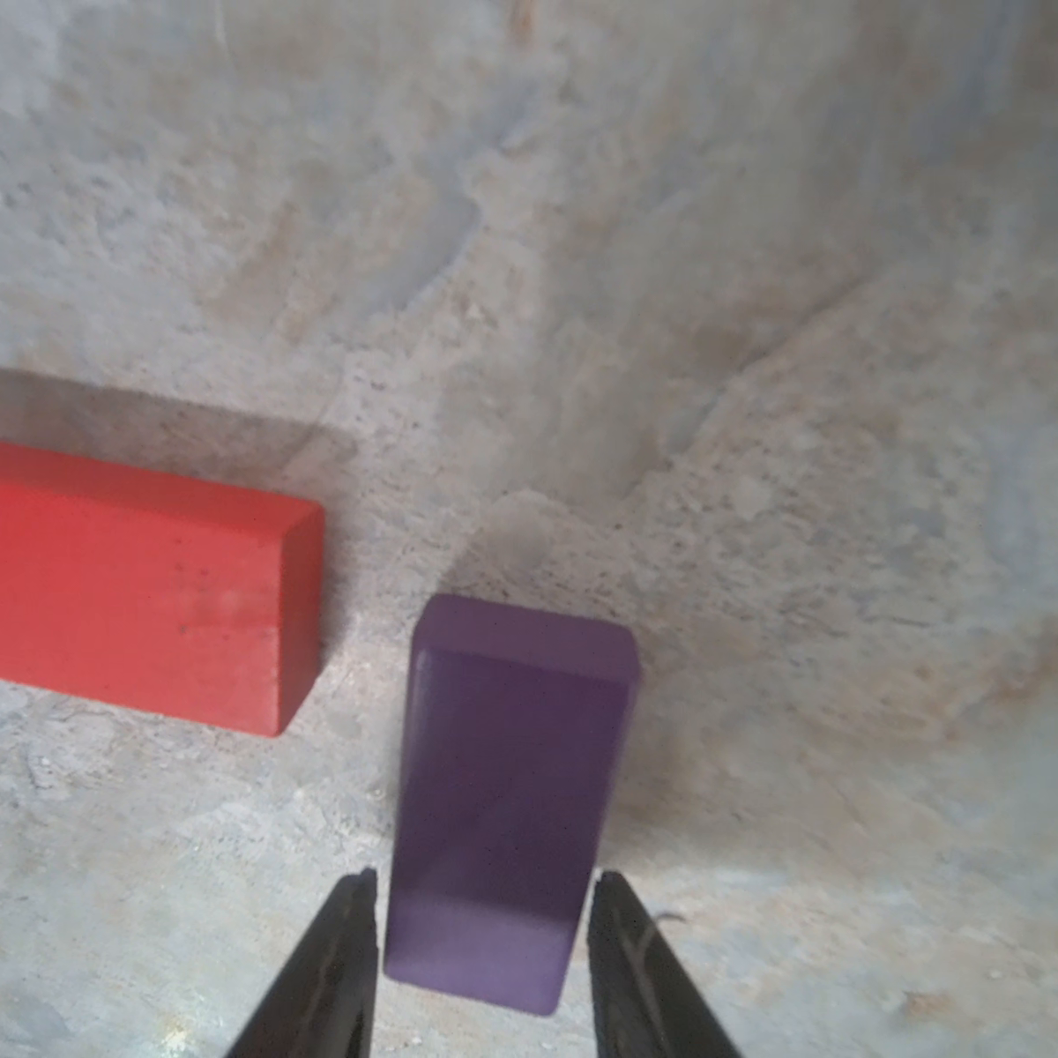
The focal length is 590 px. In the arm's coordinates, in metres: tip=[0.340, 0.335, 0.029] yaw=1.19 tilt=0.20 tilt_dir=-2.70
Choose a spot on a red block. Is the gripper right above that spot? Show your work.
Red block: at (89, 578)
Where the gripper would land: (485, 893)
Gap right in the image ≈ -0.052 m
Gap up in the image ≈ 0.050 m
Image right, in the arm's axes = (cos(yaw), sin(yaw)) = (cos(1.19), sin(1.19)) = (0.372, 0.928)
Image up, in the arm's axes = (-sin(yaw), cos(yaw)) = (-0.928, 0.372)
Move = gap right × image right + gap up × image up = -0.052 × (0.372, 0.928) + 0.050 × (-0.928, 0.372) = (-0.066, -0.030) m
Goal = tip + move = (0.340, 0.335) + (-0.066, -0.030) = (0.274, 0.305) m
Length of the move = √((-0.066)² + (-0.030)²) = 0.072 m
Lined up (within 0.02 m)? 0.072 ≥ 0.02, so no
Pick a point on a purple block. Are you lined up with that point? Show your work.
Purple block: at (478, 949)
Where the gripper would land: (485, 893)
Gap right in the image ≈ 0.000 m
Gap up in the image ≈ -0.006 m
Image right, in the arm's axes = (cos(yaw), sin(yaw)) = (cos(1.19), sin(1.19)) = (0.372, 0.928)
Image up, in the arm's axes = (-sin(yaw), cos(yaw)) = (-0.928, 0.372)
Move = gap right × image right + gap up × image up = 0.000 × (0.372, 0.928) + (-0.006) × (-0.928, 0.372) = (0.006, -0.002) m
Goal = tip + move = (0.340, 0.335) + (0.006, -0.002) = (0.346, 0.333) m
Length of the move = √(0.006² + (-0.002)²) = 0.006 m
Lined up (within 0.02 m)? 0.006 < 0.02, so yes
